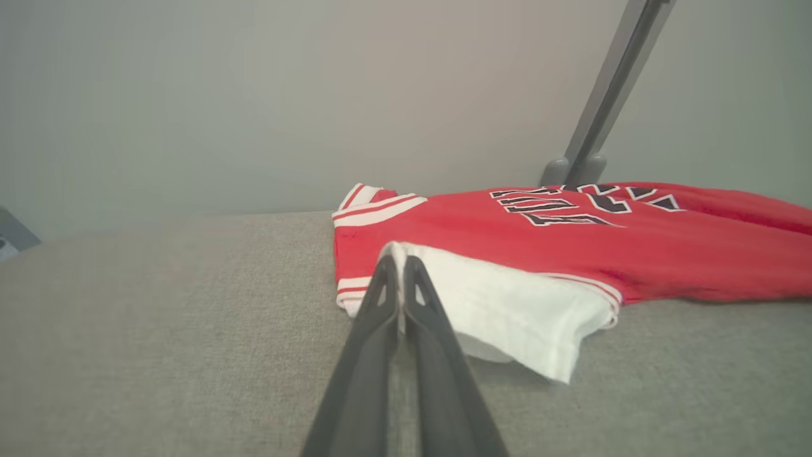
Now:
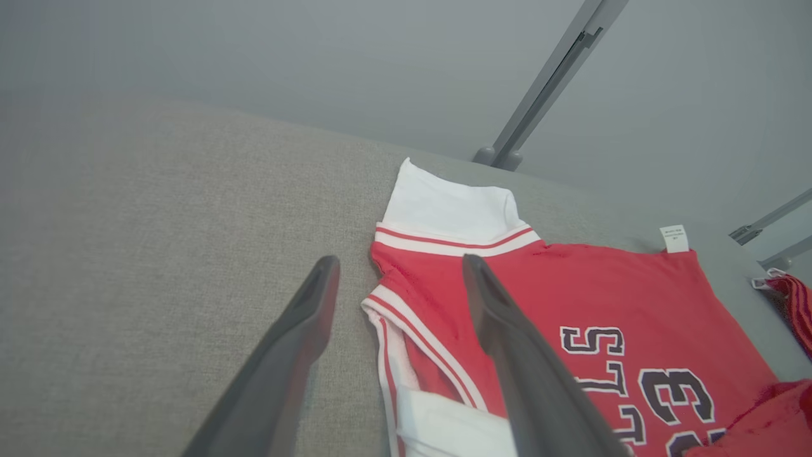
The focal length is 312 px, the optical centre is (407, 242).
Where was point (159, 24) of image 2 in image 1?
[168, 140]
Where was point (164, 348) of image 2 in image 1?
out of view
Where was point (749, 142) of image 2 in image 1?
out of view
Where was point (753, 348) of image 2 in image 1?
out of view
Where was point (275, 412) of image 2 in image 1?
on the gripper
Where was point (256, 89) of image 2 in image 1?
[276, 176]
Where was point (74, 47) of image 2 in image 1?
[103, 182]
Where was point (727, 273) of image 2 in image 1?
out of view
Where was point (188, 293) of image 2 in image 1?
out of view
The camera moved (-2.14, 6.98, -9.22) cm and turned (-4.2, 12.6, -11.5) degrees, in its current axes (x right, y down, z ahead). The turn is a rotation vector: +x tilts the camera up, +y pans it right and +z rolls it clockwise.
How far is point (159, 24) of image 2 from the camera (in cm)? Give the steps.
Match in image 1: (168, 140)
Lens distortion: too large to triangulate
Estimated depth ≈ 41.6 cm
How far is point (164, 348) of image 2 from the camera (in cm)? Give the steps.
Match in image 1: out of view, so can't triangulate
Estimated depth ≈ 15.8 cm
